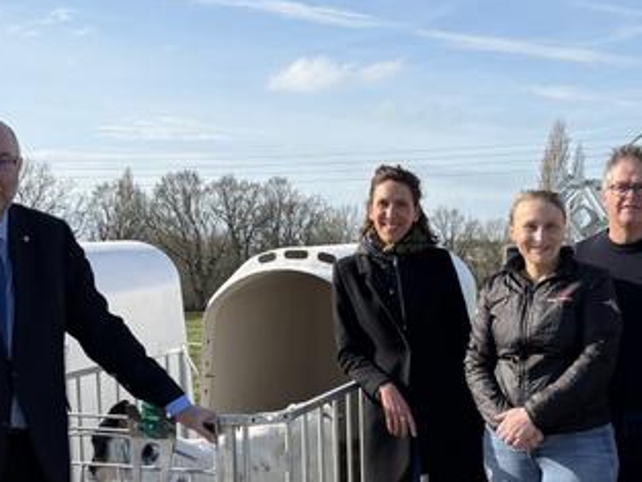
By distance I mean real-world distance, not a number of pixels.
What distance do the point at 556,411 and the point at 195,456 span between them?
5.52 feet

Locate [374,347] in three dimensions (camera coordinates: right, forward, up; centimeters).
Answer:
(24, 457, -47)

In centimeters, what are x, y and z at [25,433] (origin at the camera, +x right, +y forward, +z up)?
(-101, 362, -66)

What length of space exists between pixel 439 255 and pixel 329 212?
3019 cm

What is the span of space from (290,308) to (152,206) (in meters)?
29.1

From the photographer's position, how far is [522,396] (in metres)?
3.97

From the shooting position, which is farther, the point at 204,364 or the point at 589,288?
the point at 204,364

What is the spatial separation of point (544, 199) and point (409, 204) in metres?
0.71

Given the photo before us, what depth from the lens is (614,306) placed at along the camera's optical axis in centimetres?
388

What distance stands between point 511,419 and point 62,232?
71.2 inches

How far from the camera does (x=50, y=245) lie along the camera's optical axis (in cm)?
380

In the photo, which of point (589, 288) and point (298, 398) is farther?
point (298, 398)

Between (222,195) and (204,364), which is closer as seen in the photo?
(204,364)

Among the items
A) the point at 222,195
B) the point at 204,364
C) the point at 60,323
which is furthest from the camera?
the point at 222,195

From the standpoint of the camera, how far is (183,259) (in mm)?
31944

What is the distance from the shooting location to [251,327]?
6.91m

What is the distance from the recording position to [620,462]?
4.37 metres

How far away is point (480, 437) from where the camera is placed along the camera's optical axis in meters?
4.54

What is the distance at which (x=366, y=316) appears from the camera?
4.55 meters

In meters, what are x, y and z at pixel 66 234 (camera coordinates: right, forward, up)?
(-0.92, 3.92, 0.02)

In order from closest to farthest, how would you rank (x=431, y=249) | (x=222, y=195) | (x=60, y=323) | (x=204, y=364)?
(x=60, y=323), (x=431, y=249), (x=204, y=364), (x=222, y=195)

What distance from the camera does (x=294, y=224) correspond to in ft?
115

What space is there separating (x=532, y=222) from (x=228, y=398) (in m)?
3.13
